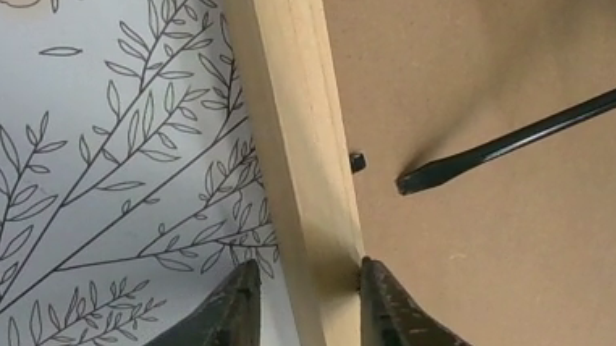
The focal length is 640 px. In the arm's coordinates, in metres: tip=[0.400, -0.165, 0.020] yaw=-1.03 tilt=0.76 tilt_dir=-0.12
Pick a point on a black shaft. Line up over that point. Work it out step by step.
Black shaft: pixel (434, 173)
Where the gripper would land: (308, 279)
Error right in the picture ≈ 0.037 m
Error up in the picture ≈ 0.020 m
Picture right, in the arm's axes = (cos(yaw), sin(yaw)) = (cos(-1.03), sin(-1.03)) = (0.515, -0.857)
Picture up, in the arm's axes = (-sin(yaw), cos(yaw)) = (0.857, 0.515)
Move = error right × picture right + error up × picture up = 0.037 × (0.515, -0.857) + 0.020 × (0.857, 0.515) = (0.036, -0.021) m
Goal = tip + move = (0.400, -0.165) + (0.036, -0.021) = (0.436, -0.186) m
Length of the move = √(0.036² + (-0.021)²) = 0.042 m
Lined up to begin with (within 0.02 m)? 0.042 ≥ 0.02, so no
